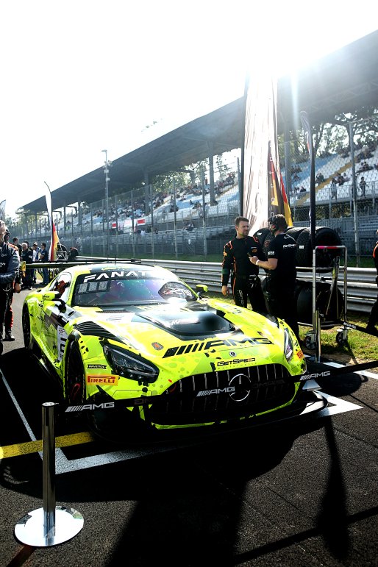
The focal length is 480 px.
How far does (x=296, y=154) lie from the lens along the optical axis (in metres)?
15.2

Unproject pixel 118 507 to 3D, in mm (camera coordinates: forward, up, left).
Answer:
(2590, -1205, 377)

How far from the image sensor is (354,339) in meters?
6.82

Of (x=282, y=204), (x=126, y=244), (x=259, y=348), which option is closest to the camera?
(x=259, y=348)

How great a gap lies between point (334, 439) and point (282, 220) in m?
3.13

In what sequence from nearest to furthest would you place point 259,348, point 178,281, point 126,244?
point 259,348, point 178,281, point 126,244

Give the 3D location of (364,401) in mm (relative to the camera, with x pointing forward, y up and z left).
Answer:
(4219, -1036, -1535)

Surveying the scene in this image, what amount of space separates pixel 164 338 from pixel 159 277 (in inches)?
67.6

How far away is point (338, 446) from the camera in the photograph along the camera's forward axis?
10.8 ft

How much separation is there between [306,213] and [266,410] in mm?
13646

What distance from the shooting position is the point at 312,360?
5.62 m

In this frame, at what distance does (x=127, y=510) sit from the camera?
256 centimetres

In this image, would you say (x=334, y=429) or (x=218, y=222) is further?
(x=218, y=222)

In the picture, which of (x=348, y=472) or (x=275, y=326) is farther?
(x=275, y=326)

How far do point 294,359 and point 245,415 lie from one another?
67 centimetres

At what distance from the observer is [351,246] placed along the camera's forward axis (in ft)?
43.5

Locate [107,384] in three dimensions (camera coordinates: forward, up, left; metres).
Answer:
(3.23, -0.68, 0.54)

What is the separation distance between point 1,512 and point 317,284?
201 inches

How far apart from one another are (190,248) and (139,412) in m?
17.5

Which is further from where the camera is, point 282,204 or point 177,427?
point 282,204

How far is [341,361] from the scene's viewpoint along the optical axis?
5.68 metres

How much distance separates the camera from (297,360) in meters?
3.68

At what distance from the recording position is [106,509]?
2.58 meters
